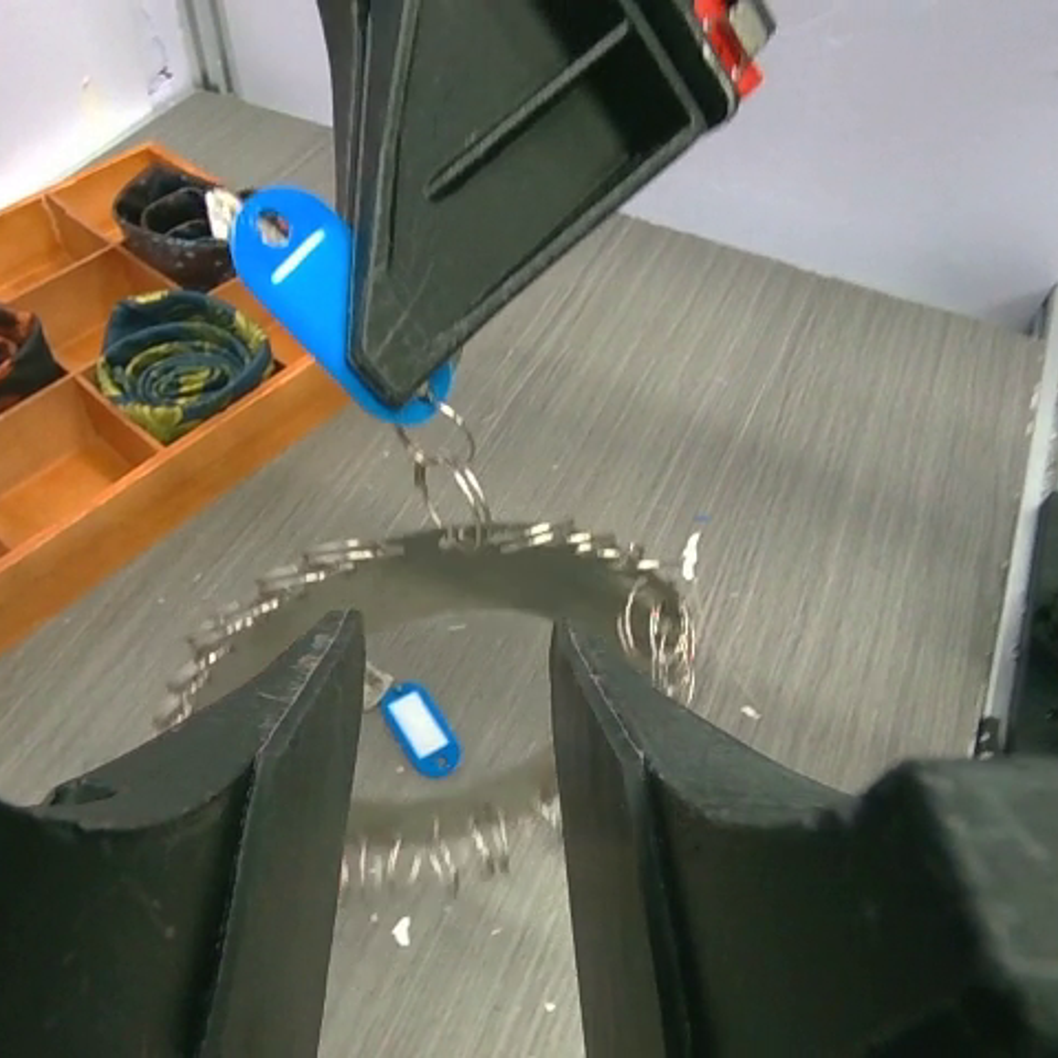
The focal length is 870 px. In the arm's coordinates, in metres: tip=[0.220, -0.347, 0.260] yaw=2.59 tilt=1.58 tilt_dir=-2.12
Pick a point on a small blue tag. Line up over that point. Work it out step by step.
Small blue tag: pixel (417, 728)
Going straight down, the gripper lands at: (460, 975)
Gap right in the picture ≈ -0.020 m
Gap up in the picture ≈ 0.099 m
Picture right, in the arm's axes = (cos(yaw), sin(yaw)) = (cos(2.59), sin(2.59)) = (-0.852, 0.524)
Picture up, in the arm's axes = (-sin(yaw), cos(yaw)) = (-0.524, -0.852)
Move = gap right * picture right + gap up * picture up = -0.020 * (-0.852, 0.524) + 0.099 * (-0.524, -0.852) = (-0.035, -0.095) m
New position = tip + move = (0.220, -0.347) + (-0.035, -0.095) = (0.185, -0.442) m
Length of the move = sqrt((-0.035)^2 + (-0.095)^2) = 0.101 m
Already lined up (within 0.02 m)? 0.101 >= 0.02, so no
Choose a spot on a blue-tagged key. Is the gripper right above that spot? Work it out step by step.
Blue-tagged key: pixel (300, 270)
Going straight down, the gripper lands at: (460, 975)
Gap right in the picture ≈ -0.026 m
Gap up in the picture ≈ 0.045 m
Picture right, in the arm's axes = (cos(yaw), sin(yaw)) = (cos(2.59), sin(2.59)) = (-0.852, 0.524)
Picture up, in the arm's axes = (-sin(yaw), cos(yaw)) = (-0.524, -0.852)
Move = gap right * picture right + gap up * picture up = -0.026 * (-0.852, 0.524) + 0.045 * (-0.524, -0.852) = (-0.001, -0.052) m
New position = tip + move = (0.220, -0.347) + (-0.001, -0.052) = (0.219, -0.399) m
Length of the move = sqrt((-0.001)^2 + (-0.052)^2) = 0.052 m
Lined up (within 0.02 m)? 0.052 >= 0.02, so no
